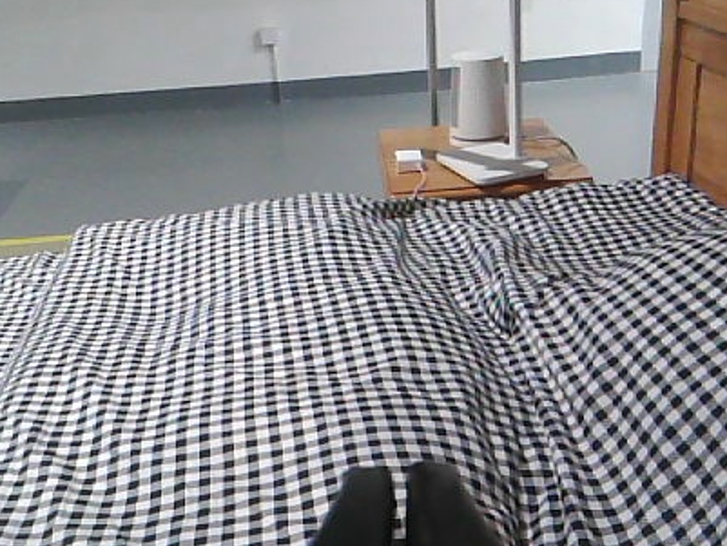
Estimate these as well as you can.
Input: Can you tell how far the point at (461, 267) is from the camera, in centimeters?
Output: It's 125.0 cm away.
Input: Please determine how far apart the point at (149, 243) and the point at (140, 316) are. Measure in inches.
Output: Somewhere around 8.8 in.
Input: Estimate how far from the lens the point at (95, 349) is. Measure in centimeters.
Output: It's roughly 104.3 cm from the lens.
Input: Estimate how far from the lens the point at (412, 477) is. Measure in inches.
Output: Looks like 4.3 in.
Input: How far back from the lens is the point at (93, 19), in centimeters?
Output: 441.2 cm from the camera.
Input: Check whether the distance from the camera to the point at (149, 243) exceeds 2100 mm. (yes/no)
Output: no
